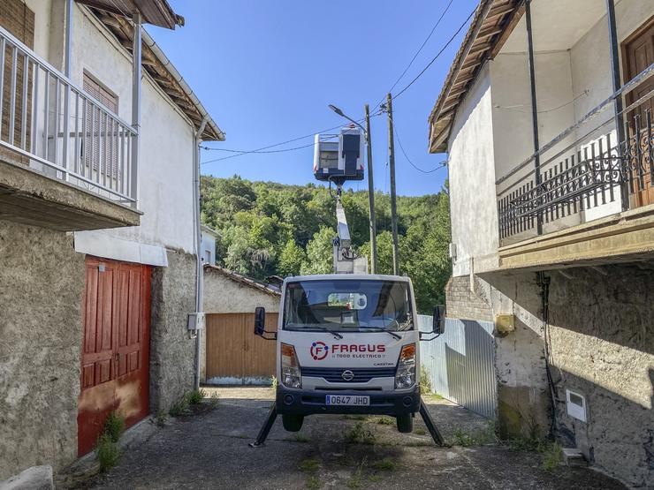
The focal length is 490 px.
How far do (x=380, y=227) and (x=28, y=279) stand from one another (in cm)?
4322

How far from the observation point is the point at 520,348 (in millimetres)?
7285

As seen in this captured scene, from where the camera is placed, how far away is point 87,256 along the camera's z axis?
6.38 meters

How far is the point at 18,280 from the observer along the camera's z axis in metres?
4.93

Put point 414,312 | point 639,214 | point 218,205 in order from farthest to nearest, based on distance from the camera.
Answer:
1. point 218,205
2. point 414,312
3. point 639,214

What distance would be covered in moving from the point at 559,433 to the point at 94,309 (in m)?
6.55

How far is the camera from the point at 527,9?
6.38 meters

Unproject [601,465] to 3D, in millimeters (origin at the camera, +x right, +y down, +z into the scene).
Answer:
(3234, 2604, 5777)

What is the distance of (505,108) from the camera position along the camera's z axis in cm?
771

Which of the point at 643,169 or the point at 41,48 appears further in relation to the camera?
the point at 41,48

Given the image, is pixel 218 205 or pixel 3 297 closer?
pixel 3 297

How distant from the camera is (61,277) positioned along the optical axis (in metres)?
5.63

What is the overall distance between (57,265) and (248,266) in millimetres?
40112

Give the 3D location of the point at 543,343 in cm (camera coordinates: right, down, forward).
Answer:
(317, 145, 718)

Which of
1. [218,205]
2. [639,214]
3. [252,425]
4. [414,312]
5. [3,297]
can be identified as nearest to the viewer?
[639,214]

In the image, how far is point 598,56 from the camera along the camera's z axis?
741cm

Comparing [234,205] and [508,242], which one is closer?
[508,242]

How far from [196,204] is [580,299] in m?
7.57

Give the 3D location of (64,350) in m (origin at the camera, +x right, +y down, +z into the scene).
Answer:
(-3.03, 1.21, 5.64)

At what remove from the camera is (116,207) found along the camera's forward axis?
521 cm

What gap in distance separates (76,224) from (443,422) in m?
6.68

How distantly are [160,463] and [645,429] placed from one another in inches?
219

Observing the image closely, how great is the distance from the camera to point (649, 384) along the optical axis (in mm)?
4992
